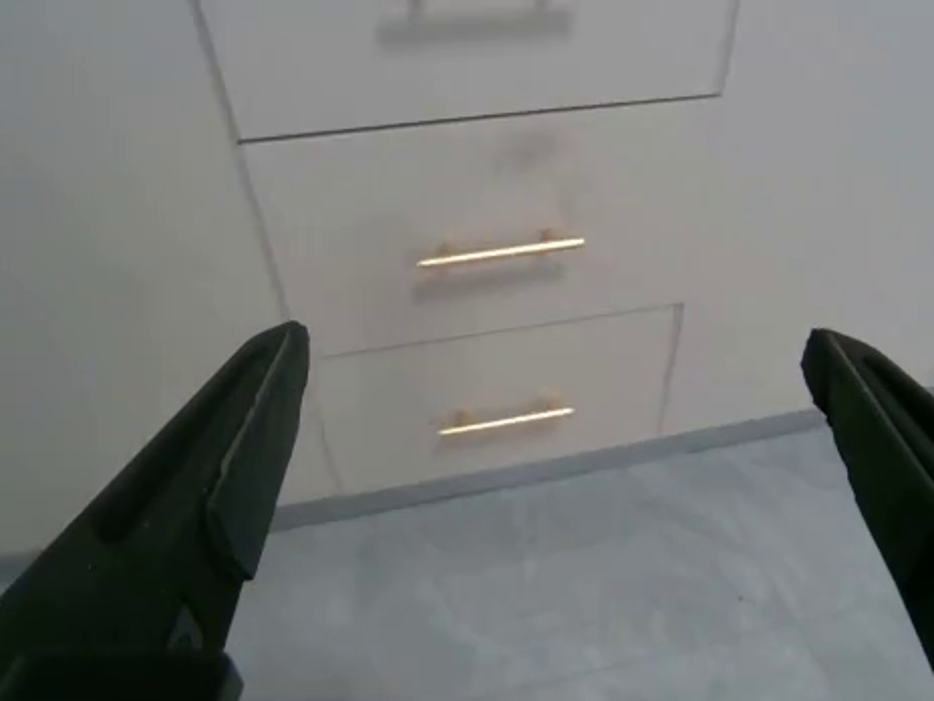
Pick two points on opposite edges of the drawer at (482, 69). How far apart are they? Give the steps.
Physical size ≈ 40.6 cm
Endpoints: (222, 69), (723, 69)
Apparent size = 723 − 222 = 501 px
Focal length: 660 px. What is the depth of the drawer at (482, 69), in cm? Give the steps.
Distance = focal length × physical size / apparent size = 660 × 40.6 / 501 = 53.5 cm
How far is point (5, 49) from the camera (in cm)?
42.9
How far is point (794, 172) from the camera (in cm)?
66.5
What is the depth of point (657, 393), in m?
0.84
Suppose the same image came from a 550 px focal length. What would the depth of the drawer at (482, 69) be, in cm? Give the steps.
Distance = focal length × physical size / apparent size = 550 × 40.6 / 501 = 44.6 cm
